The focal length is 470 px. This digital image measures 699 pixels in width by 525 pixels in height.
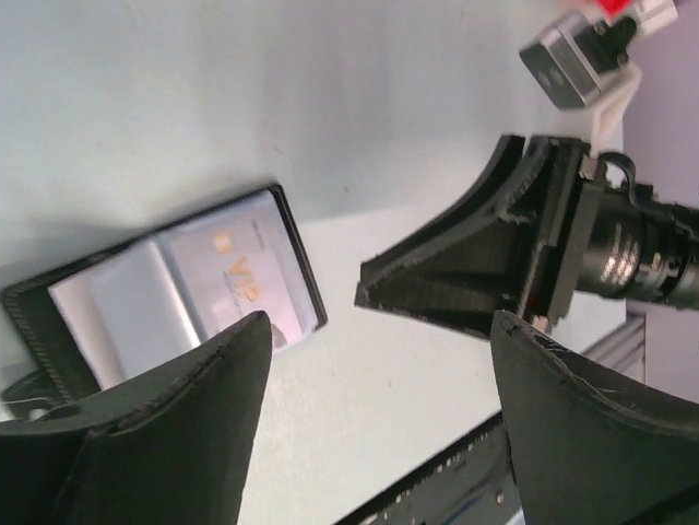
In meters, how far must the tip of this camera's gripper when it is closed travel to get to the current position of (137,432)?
0.089

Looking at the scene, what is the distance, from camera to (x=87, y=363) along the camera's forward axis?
241mm

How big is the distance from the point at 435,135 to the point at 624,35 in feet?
0.686

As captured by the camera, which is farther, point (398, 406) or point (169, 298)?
point (398, 406)

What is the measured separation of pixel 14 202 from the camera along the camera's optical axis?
0.228m

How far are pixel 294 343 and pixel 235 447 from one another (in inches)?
8.21

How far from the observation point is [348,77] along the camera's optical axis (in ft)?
1.129

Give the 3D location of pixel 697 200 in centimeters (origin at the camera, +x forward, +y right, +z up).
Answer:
(64.1, 50.6, 9.0)

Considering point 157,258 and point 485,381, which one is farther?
point 485,381

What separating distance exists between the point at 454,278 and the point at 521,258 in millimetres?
33

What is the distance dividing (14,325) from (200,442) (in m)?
0.182

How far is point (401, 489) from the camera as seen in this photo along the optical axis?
1.324ft

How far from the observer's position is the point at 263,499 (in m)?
0.319

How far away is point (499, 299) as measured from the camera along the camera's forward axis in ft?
0.738

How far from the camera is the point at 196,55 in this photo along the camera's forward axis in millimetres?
276

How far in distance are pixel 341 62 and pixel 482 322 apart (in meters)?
0.218

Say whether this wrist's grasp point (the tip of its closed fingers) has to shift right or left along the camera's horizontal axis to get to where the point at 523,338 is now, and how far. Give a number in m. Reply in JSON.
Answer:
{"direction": "right", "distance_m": 0.033}

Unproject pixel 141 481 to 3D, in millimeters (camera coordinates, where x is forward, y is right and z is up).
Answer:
(71, -31, -32)

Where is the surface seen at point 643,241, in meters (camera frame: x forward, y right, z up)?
(0.220, 0.145, 0.011)

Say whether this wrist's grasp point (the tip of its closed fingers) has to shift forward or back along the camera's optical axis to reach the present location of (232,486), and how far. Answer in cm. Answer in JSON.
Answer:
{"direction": "back", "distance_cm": 3.8}

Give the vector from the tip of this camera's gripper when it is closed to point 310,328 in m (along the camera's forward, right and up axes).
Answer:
(0.172, -0.035, -0.026)

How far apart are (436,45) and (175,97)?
237mm

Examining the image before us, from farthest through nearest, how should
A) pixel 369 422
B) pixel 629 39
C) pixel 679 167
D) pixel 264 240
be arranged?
pixel 679 167 → pixel 369 422 → pixel 264 240 → pixel 629 39

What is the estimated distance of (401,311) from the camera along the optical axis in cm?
23.5

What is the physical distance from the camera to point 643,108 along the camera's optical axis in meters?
0.672

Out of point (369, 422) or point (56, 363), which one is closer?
point (56, 363)

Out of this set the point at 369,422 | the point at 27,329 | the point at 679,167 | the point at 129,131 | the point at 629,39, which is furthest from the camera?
the point at 679,167
